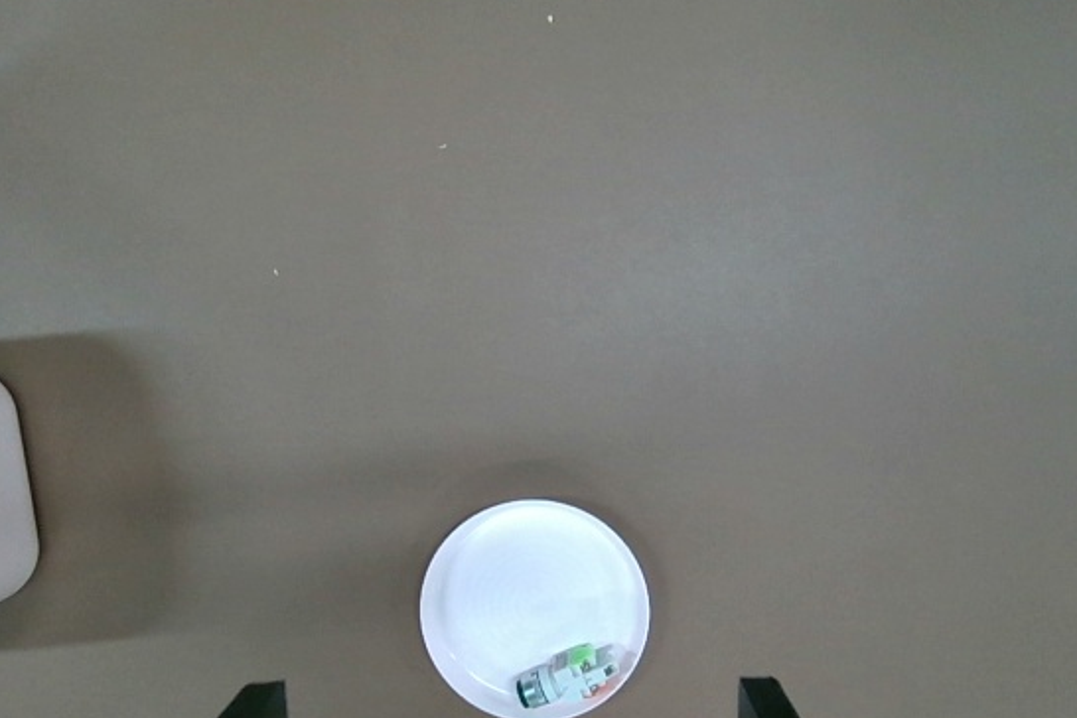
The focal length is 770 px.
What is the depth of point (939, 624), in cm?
61.6
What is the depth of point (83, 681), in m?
0.640
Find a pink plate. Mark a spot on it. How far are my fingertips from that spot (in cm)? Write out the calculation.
Where the fingertips would meet: at (514, 693), depth ≈ 16.4 cm
Pink plate: at (523, 600), depth ≈ 61.7 cm
Forward = object depth - fingertip depth = 61.7 - 16.4 = 45.3 cm
Right of the fingertips ≈ -2.3 cm
Down from the fingertips ≈ 9.0 cm
Distance = √(forward² + right² + down²) = √(45.3² + (-2.3)² + 9.0²) = 46.2 cm
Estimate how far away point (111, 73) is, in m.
0.600
